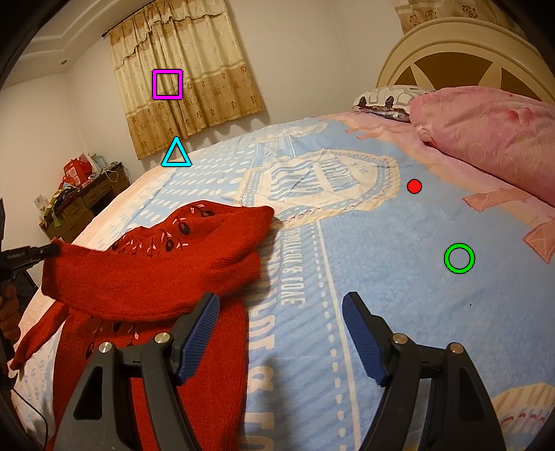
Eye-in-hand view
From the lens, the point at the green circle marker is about 6 inches away.
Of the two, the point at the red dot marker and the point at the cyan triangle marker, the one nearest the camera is the point at the red dot marker.
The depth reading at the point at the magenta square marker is 60 inches.
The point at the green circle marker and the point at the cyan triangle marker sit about 100 inches from each other.
